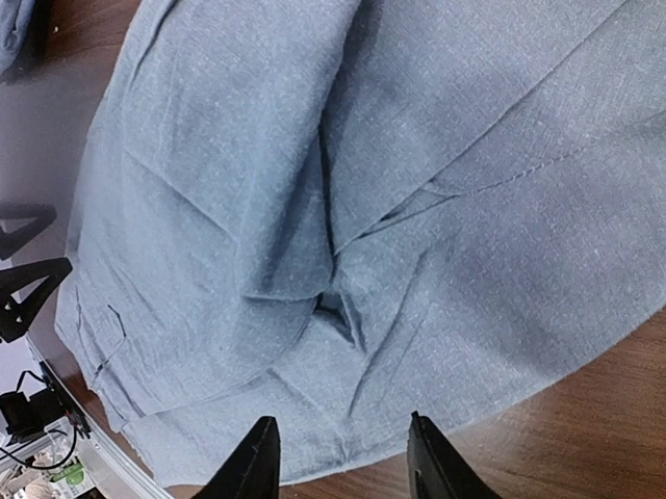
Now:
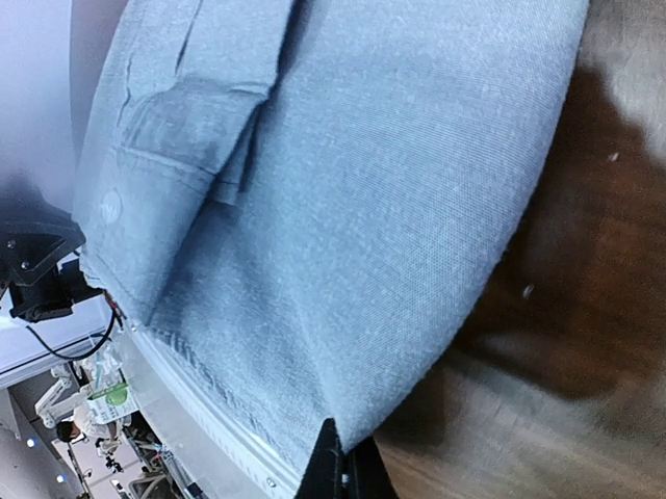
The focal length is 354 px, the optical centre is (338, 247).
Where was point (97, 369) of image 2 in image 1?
[55, 457]
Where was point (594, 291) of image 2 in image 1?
out of view
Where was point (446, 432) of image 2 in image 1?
out of view
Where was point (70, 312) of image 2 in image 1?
[43, 434]
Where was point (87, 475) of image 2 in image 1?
out of view
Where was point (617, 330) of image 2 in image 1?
out of view
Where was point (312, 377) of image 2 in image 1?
out of view
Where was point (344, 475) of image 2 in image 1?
on the gripper
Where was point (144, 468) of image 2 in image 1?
out of view
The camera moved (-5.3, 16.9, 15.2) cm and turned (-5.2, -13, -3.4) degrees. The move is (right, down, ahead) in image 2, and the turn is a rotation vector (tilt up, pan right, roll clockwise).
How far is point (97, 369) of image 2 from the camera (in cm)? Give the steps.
In image 1: (55, 457)
Lens distortion: too large to triangulate
Depth by eye ~ 68.2 cm
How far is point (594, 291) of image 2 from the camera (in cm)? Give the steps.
In image 1: out of view, so can't triangulate
Depth by eye ~ 7.2 cm
